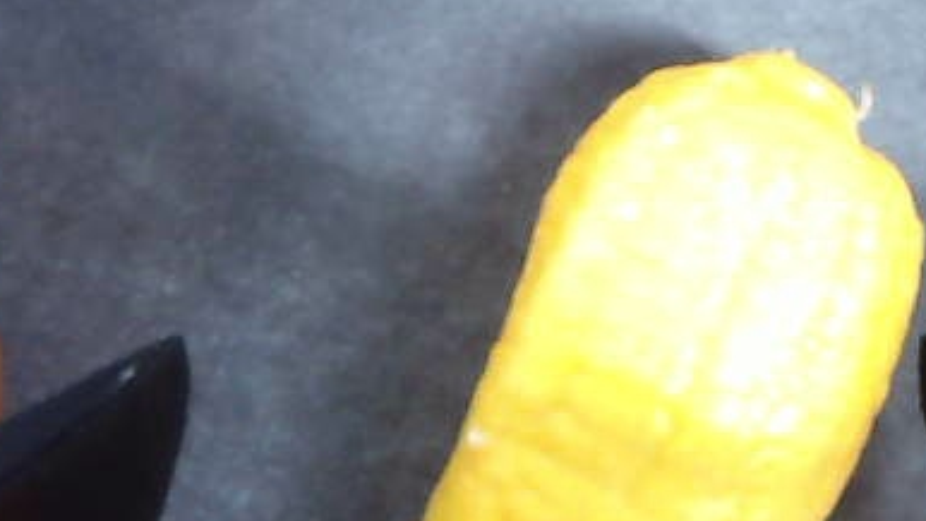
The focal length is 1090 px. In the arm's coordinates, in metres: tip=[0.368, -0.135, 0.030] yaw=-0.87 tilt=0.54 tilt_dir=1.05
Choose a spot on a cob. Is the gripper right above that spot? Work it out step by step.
Cob: at (672, 387)
Spot straight below the gripper: (557, 366)
Error right in the picture ~ 0.016 m
Error up in the picture ~ -0.001 m
Picture right, in the arm's axes = (cos(yaw), sin(yaw)) = (cos(-0.87), sin(-0.87)) = (0.645, -0.764)
Picture up, in the arm's axes = (-sin(yaw), cos(yaw)) = (0.764, 0.645)
Move = error right * picture right + error up * picture up = 0.016 * (0.645, -0.764) + (-0.001) * (0.764, 0.645) = (0.010, -0.013) m
Goal = tip + move = (0.368, -0.135) + (0.010, -0.013) = (0.378, -0.148) m
Distance to move = sqrt(0.010**2 + (-0.013)**2) = 0.016 m
Lined up (within 0.02 m)? 0.016 < 0.02, so yes
